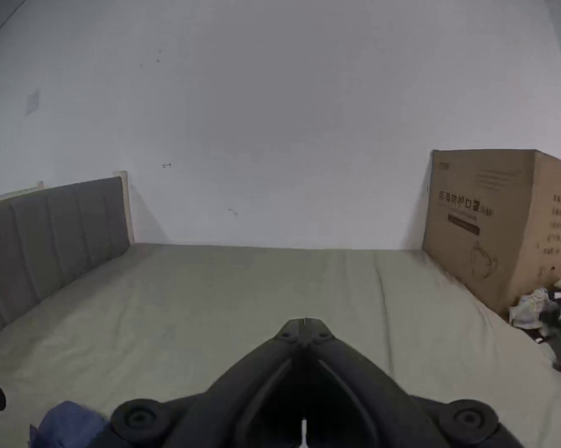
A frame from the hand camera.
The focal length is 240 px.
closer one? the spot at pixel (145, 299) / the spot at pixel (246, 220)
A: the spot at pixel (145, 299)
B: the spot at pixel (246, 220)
A
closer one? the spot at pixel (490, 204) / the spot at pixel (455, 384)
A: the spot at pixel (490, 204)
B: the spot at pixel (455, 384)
B
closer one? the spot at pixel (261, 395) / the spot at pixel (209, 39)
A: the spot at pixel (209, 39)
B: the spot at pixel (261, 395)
B
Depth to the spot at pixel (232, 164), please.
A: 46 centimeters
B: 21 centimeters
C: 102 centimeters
C
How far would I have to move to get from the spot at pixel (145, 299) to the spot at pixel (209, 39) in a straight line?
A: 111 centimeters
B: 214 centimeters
A
